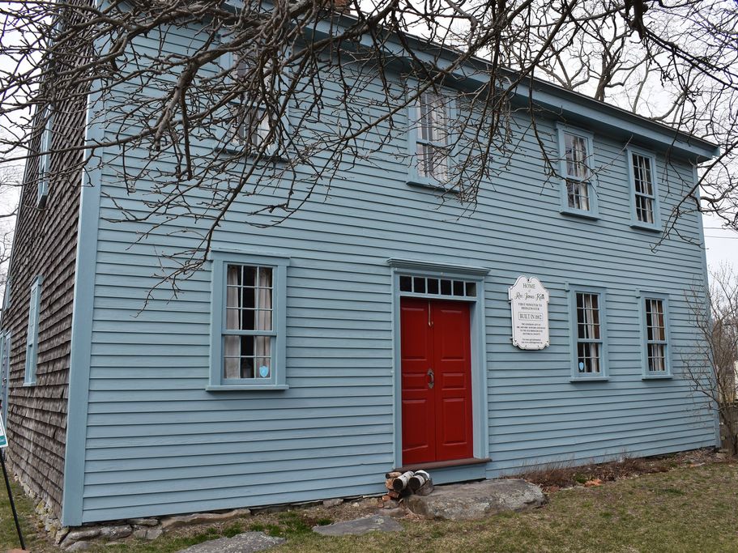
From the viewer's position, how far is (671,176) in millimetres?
13113

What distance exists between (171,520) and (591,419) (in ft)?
23.0

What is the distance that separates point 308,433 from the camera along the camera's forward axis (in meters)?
7.83

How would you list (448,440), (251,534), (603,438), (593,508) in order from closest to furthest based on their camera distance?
(251,534), (593,508), (448,440), (603,438)

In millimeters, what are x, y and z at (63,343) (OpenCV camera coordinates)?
(-3355, 739, 7248)

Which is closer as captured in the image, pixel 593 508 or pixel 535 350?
pixel 593 508

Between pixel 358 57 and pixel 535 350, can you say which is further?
pixel 535 350

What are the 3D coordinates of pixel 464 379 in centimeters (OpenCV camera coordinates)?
(138, 148, 948)

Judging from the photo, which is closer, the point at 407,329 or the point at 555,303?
the point at 407,329

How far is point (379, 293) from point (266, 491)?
2.84 m

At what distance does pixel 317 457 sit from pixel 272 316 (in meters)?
1.77

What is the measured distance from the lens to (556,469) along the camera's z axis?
9912mm

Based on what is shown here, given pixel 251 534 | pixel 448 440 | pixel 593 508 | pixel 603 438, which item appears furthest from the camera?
pixel 603 438

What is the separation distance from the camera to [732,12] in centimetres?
534

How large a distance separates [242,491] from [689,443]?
911cm

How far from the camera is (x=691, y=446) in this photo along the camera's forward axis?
12.5 m

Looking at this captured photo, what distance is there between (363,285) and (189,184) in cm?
251

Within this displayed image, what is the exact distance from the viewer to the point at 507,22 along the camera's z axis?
15.8 ft

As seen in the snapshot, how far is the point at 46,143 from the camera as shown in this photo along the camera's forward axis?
36.7 ft

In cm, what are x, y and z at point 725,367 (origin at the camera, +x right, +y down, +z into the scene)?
(640, 164, 1183)

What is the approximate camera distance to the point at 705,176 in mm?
5740

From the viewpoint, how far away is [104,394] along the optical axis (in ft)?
22.1

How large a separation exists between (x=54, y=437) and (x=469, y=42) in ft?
20.0
